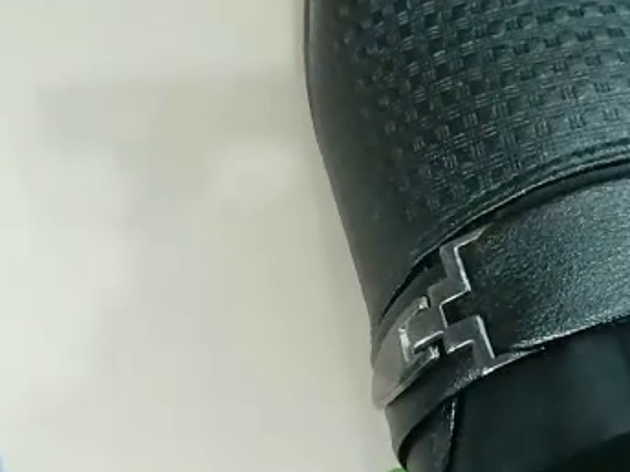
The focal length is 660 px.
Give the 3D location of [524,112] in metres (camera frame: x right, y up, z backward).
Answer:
(0.035, 0.021, -0.107)

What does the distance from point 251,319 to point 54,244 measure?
6.4cm

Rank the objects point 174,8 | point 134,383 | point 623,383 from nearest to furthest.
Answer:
point 623,383, point 174,8, point 134,383

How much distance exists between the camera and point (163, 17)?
0.580 feet

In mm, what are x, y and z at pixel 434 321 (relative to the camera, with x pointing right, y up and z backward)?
(20, -14, -112)

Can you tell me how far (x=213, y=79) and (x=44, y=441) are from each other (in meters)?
0.13

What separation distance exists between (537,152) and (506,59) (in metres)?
0.02

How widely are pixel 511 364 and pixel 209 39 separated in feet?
0.41

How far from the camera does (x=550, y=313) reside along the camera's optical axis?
0.10 metres

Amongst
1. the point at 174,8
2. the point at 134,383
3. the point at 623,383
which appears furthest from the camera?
the point at 134,383

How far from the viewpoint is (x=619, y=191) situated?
0.320 feet

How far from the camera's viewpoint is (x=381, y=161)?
126mm

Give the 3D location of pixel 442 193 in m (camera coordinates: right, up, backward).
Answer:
(0.022, 0.008, -0.115)

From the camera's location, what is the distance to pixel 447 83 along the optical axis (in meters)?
0.12

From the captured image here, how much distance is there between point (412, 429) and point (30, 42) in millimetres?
148

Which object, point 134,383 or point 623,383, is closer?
point 623,383

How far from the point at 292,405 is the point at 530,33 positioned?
136 mm

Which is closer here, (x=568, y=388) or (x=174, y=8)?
(x=568, y=388)

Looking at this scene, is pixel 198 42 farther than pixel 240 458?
No

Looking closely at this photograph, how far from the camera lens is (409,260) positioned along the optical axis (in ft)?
0.39

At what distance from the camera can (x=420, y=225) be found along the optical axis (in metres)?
0.12

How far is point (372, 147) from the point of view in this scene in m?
0.13

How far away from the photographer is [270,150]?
0.19 m
